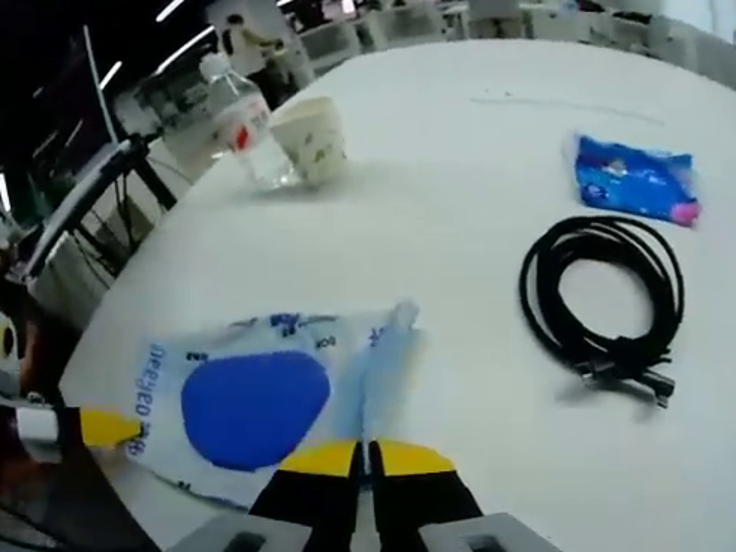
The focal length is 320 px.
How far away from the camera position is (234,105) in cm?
27.6

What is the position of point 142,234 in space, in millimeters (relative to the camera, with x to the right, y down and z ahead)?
(-1359, -271, 1560)

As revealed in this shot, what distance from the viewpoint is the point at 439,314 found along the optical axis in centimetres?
18.6

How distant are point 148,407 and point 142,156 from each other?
570 mm

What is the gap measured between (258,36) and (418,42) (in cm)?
164.8

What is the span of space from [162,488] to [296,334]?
0.157m

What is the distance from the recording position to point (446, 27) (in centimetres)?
193.0

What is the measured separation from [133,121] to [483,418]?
5348 millimetres

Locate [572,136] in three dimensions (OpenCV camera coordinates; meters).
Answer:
(0.222, -0.153, 0.268)

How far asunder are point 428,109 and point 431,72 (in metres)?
0.222

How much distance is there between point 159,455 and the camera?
0.519 feet

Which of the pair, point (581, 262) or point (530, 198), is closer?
point (581, 262)

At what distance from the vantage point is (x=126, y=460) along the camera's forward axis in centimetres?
17.3

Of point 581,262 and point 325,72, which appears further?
point 325,72

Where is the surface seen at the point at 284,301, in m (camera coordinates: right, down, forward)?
(-0.062, 0.019, 0.233)

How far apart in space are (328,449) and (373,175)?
0.270 metres

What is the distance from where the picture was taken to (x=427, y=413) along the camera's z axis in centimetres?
15.0

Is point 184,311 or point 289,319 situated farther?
point 184,311

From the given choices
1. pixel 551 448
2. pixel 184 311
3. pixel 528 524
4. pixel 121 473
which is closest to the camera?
pixel 528 524

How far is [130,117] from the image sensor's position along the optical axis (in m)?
3.293

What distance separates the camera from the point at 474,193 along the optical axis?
24.8 cm

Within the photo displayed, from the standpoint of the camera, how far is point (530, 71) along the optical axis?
0.434 m

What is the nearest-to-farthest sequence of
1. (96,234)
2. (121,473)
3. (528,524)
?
1. (528,524)
2. (121,473)
3. (96,234)
